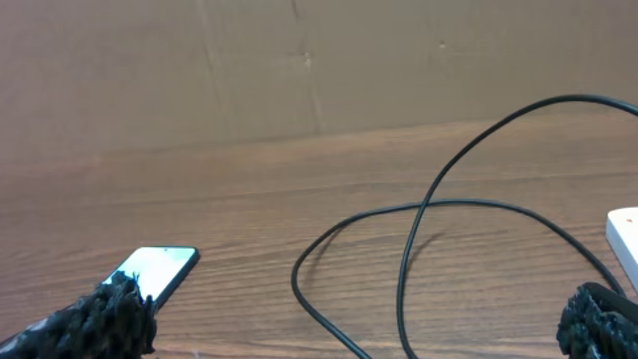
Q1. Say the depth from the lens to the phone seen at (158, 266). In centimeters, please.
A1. ~41.2 cm

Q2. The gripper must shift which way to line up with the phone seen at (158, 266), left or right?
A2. Left

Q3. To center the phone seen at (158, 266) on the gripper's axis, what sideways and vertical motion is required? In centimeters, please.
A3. Left: 20.4 cm, down: 20.5 cm

